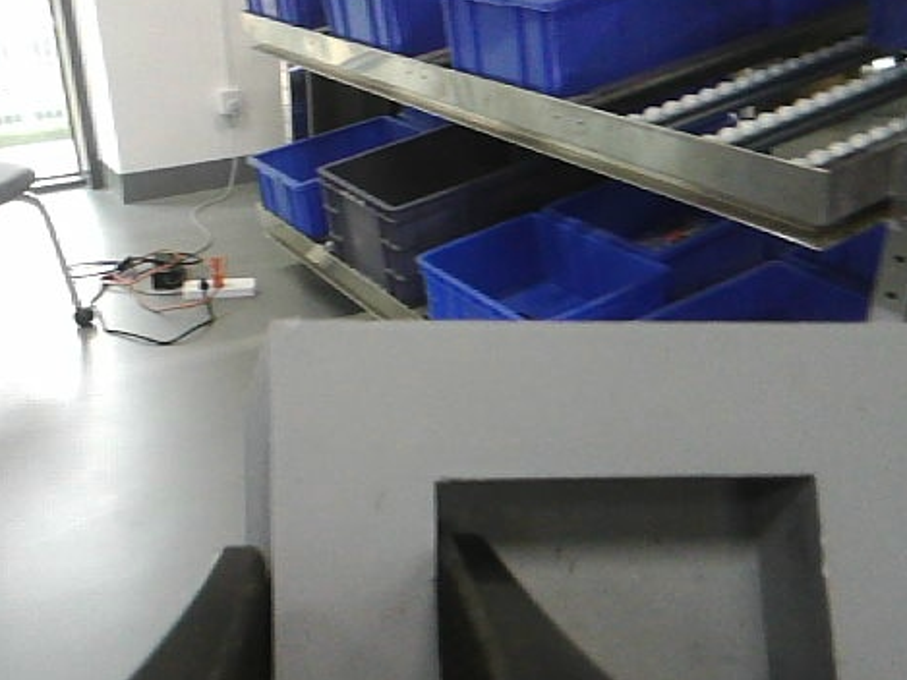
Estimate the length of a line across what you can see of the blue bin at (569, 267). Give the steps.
True size ≈ 47.6 cm
Edges: (420, 267), (664, 267)
Size in pixels = 664 - 420 = 244 px
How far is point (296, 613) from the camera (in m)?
0.106
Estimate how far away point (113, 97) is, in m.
3.492
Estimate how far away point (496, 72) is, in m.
1.645
